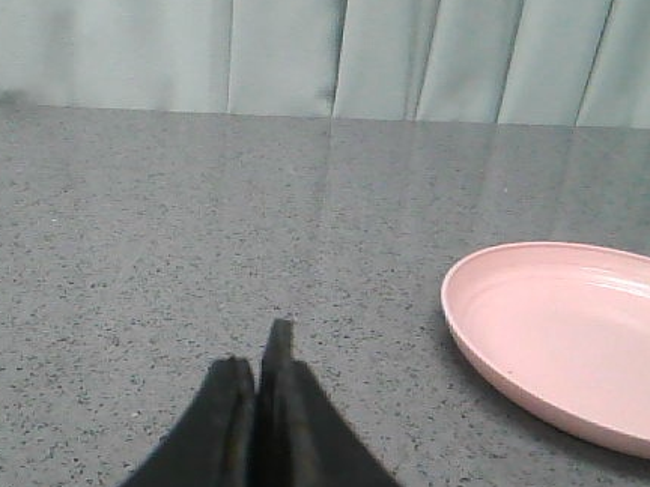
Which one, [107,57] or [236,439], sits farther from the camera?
[107,57]

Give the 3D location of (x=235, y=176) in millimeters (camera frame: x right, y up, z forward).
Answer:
(-78, 58, 635)

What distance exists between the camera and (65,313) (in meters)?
0.415

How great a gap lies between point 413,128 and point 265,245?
345 millimetres

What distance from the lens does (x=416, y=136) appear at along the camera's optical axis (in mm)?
784

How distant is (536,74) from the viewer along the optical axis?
83.5 centimetres

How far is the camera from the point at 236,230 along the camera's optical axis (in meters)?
0.538

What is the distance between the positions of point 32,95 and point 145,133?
14.0 centimetres

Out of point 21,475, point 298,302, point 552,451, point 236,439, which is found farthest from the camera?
point 298,302

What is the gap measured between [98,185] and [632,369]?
1.324 feet

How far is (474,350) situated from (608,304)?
0.489 ft

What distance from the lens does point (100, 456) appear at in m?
0.319

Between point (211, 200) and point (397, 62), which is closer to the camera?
point (211, 200)

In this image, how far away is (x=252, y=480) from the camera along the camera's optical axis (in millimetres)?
107

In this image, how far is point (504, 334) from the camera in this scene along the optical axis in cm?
44.1

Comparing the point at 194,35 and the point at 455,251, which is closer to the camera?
the point at 455,251

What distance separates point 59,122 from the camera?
71.4 cm

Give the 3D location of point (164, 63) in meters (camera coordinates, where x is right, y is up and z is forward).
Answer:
(-0.166, 0.186, 0.756)

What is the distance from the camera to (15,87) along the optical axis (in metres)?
0.741

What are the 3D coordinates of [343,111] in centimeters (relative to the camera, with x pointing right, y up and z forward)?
(2.0, 14.4, 81.0)

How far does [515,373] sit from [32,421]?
0.815 feet

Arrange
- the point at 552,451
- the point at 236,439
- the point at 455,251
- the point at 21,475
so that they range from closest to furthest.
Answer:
1. the point at 236,439
2. the point at 21,475
3. the point at 552,451
4. the point at 455,251

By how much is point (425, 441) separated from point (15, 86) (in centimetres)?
58.9
